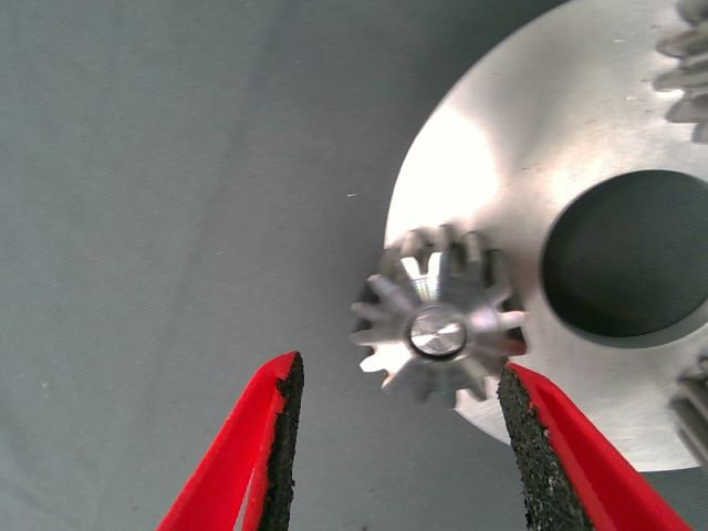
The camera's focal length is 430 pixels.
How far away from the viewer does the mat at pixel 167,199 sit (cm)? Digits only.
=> 14
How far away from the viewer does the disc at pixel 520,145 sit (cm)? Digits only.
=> 11
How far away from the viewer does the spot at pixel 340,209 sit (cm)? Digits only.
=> 13
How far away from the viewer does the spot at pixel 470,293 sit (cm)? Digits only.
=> 10
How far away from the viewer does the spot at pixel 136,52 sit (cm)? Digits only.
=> 13
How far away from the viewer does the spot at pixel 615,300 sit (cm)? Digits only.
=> 12
